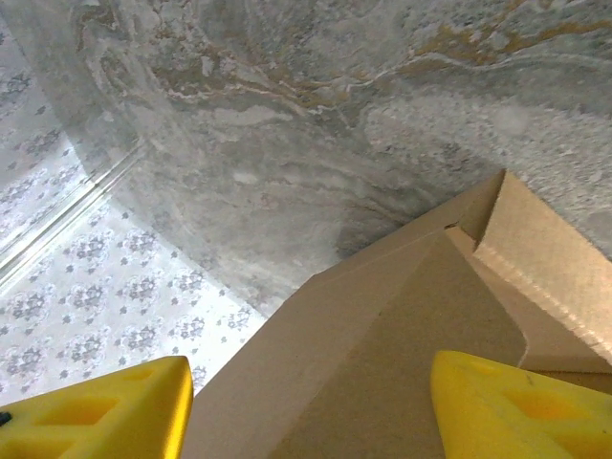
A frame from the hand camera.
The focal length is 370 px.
### What's the depth to the surface at (317, 160)?
That's 8.5 in.

### Judging by depth only, is the surface at (236, 276) nearer to the viewer than the surface at (366, 196)? Yes or no?
No

### The surface at (511, 145) — depth?
Around 5.4 in.

### What's the depth to the surface at (136, 198)?
I'd say 22.5 in.

### Need to know how much deeper the surface at (296, 155) is than the surface at (574, 198).
Around 3.4 in deeper.

### What is the true 3D distance from the surface at (317, 160) to the surface at (236, 276)?
My estimate is 15.6 in.

### Please estimate how far the surface at (296, 155) lies from the surface at (366, 196).
Roughly 1.9 in.

